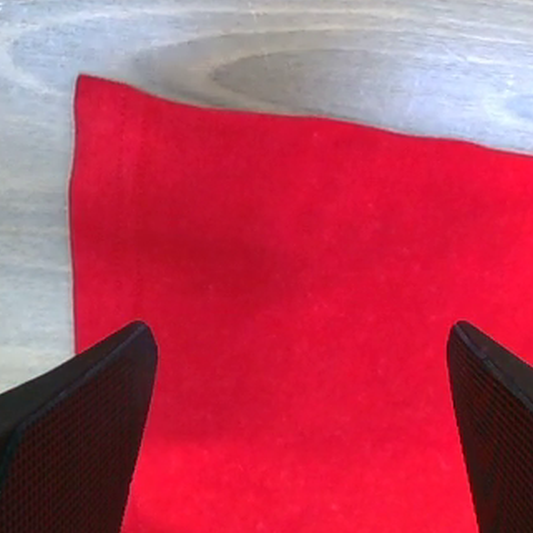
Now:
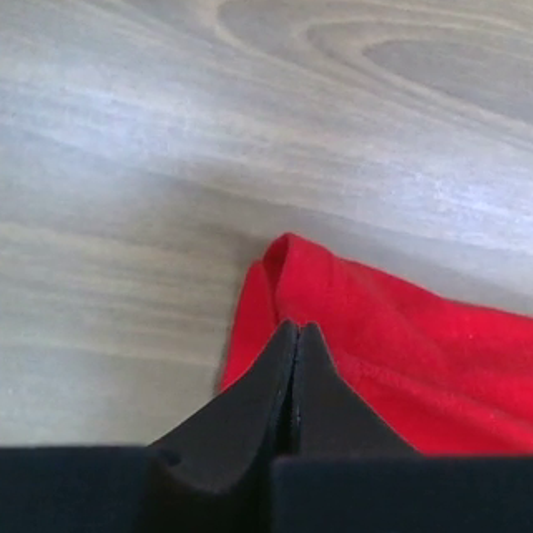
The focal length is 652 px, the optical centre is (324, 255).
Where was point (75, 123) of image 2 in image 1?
out of view
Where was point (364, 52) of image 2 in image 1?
[213, 76]
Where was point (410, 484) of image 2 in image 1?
on the gripper
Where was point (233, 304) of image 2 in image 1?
hidden
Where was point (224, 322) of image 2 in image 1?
hidden
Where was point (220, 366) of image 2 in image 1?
hidden
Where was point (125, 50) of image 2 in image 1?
out of view
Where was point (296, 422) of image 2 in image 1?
on the gripper
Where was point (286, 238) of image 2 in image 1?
moved
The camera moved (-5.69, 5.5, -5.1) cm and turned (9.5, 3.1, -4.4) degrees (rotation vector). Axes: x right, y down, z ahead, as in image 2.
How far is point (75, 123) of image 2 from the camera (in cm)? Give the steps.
Same point in image 1: out of view, so can't triangulate
Estimated depth ≈ 23.1 cm
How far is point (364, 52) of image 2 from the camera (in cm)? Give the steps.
Same point in image 1: (213, 76)
Lens distortion: small
With the camera's turn undone = (213, 76) rotated by (-9.5, -3.1, 4.4) degrees = (190, 178)
Shift in x = 190 − 364 = -174 px
Pixels from centre = 190 − 324 = -134 px
Depth = (focal length × move right − pixels from centre × move ahead) ÷ shift = (652 × (-5.69) − (-134) × (-5.1)) ÷ (-174) = (-3709.88 − 683.4) ÷ (-174) = -4393.28 ÷ (-174) = 25.2 cm
